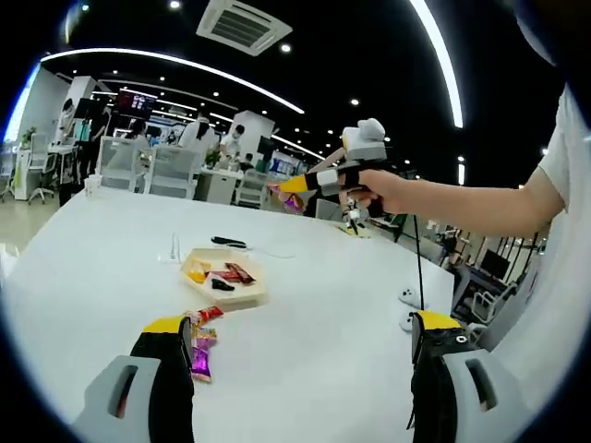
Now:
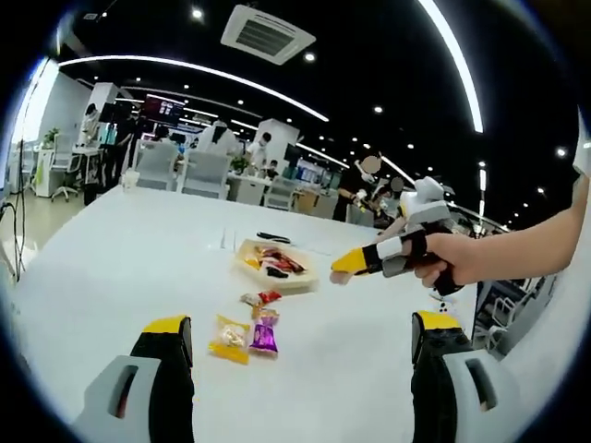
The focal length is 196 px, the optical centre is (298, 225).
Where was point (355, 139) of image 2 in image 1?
[330, 132]
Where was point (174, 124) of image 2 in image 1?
[147, 118]
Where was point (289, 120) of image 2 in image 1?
[264, 112]
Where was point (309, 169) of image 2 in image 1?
[285, 161]
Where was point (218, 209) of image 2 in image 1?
[180, 210]
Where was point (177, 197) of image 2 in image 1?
[141, 198]
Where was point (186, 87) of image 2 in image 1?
[161, 79]
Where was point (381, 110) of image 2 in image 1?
[358, 102]
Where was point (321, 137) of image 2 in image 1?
[297, 130]
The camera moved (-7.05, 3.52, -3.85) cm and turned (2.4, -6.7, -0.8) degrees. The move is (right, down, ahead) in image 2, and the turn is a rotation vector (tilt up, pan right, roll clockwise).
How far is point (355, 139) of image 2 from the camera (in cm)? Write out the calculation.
Same point in image 1: (330, 132)
Lens distortion: too large to triangulate
Estimated depth ≈ 509.2 cm
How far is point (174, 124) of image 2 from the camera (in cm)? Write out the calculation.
Same point in image 1: (147, 118)
Lens distortion: too large to triangulate
Estimated depth ≈ 197.7 cm
